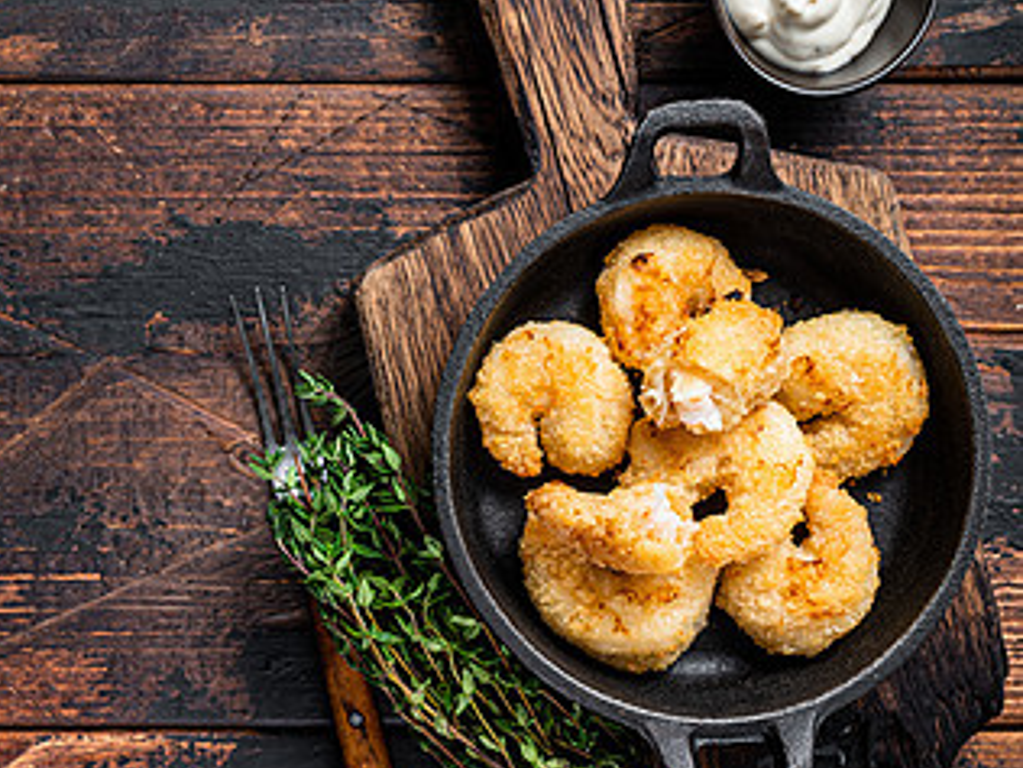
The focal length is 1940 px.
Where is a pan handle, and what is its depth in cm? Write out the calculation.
Pixel: (687, 121)
Edge pixels: (629, 153), (768, 134)
Apparent size = sqrt((768 - 629)**2 + (153 - 134)**2) = 140 px
Physical size ~ 4.6 cm
Depth = focal length * physical size / apparent size = 1940 * 4.6 / 140 = 63.7 cm
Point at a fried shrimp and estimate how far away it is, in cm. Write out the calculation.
Pixel: (736, 474)
Edge pixels: (629, 452), (804, 497)
Apparent size = sqrt((804 - 629)**2 + (497 - 452)**2) = 181 px
Physical size ~ 6.0 cm
Depth = focal length * physical size / apparent size = 1940 * 6.0 / 181 = 64.3 cm
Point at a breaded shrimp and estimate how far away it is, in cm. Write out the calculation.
Pixel: (613, 601)
Edge pixels: (522, 565), (697, 633)
Apparent size = sqrt((697 - 522)**2 + (633 - 565)**2) = 188 px
Physical size ~ 6.3 cm
Depth = focal length * physical size / apparent size = 1940 * 6.3 / 188 = 65.0 cm
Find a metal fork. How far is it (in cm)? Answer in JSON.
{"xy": [341, 678], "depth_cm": 71.3}
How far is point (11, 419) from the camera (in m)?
0.74
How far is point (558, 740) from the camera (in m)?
0.68
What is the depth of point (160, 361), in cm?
73.8
